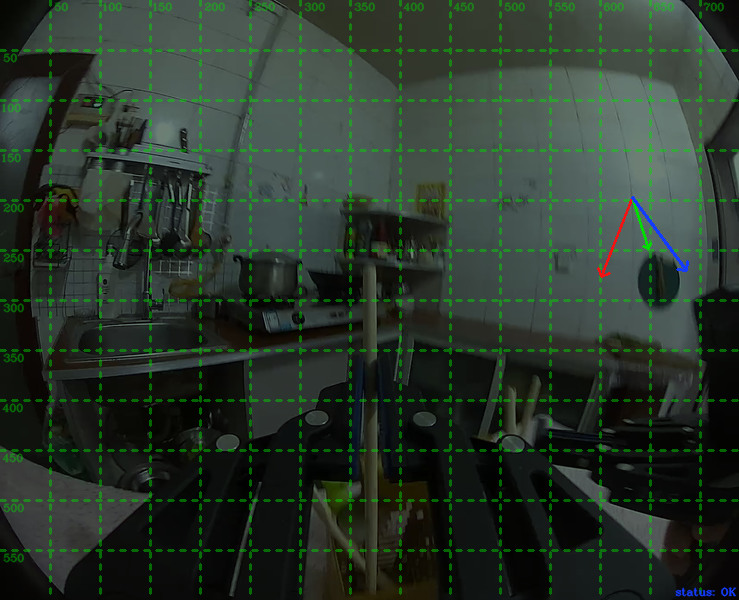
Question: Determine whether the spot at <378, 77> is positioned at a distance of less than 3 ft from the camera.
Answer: no

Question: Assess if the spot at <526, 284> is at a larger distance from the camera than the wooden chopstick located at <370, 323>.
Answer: yes

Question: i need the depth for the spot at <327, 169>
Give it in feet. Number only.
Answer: 5.5

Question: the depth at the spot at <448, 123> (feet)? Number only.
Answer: 6.2

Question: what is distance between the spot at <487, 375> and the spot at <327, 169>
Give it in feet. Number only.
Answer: 4.9

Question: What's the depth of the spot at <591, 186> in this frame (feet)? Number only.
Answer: 4.3

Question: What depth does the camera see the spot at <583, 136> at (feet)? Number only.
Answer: 4.2

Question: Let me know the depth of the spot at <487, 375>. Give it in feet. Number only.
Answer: 4.0

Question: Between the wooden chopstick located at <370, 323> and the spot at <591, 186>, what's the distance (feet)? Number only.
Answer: 6.4

